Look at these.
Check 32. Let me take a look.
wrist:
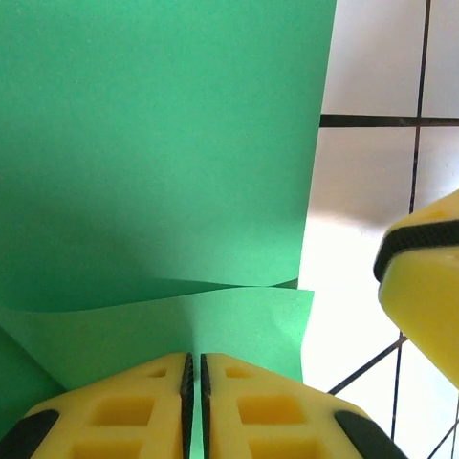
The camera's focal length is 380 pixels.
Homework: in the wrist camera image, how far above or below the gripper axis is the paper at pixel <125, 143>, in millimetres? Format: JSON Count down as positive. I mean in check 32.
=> {"down_mm": -54}
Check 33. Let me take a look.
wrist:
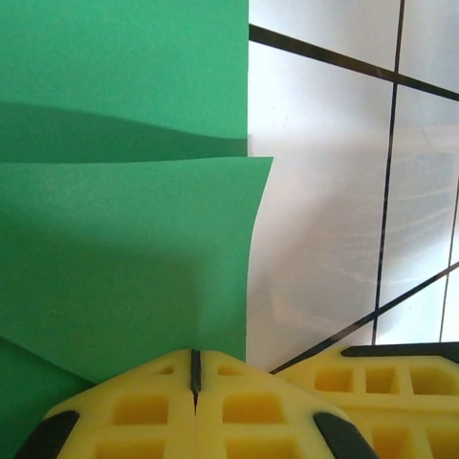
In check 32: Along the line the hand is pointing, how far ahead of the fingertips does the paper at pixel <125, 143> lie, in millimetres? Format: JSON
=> {"estimate_mm": 7}
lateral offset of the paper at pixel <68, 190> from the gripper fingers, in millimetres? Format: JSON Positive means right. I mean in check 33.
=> {"right_mm": -23}
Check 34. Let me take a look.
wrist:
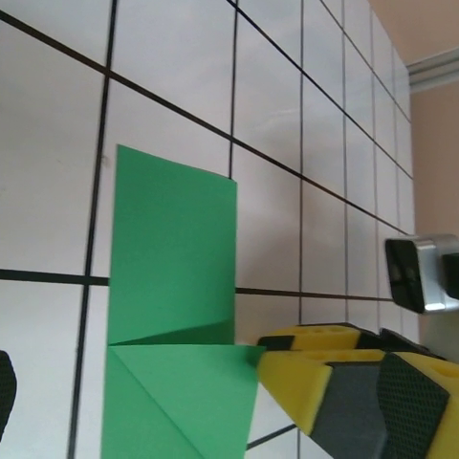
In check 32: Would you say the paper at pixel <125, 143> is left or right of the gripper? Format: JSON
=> {"estimate": "left"}
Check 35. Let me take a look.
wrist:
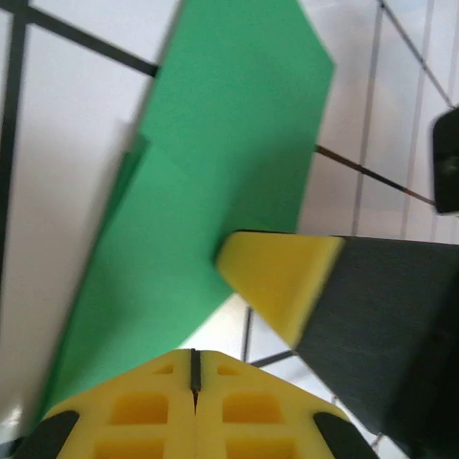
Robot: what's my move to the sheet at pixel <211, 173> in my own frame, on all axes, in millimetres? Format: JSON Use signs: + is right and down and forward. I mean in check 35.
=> {"right_mm": 5, "down_mm": -33, "forward_mm": 54}
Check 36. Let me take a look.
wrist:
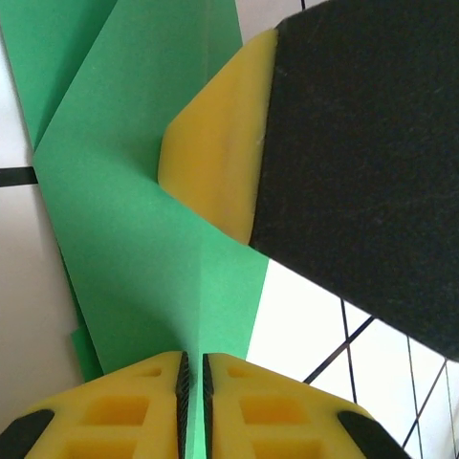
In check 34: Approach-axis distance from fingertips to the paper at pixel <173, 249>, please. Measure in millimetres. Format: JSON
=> {"estimate_mm": 112}
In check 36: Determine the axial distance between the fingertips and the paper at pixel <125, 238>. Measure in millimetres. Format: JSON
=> {"estimate_mm": 11}
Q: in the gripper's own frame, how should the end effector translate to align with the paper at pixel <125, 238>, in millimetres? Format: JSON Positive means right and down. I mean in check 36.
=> {"right_mm": -17, "down_mm": -31}
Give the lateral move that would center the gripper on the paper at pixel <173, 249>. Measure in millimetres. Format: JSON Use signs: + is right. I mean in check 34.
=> {"right_mm": -11}
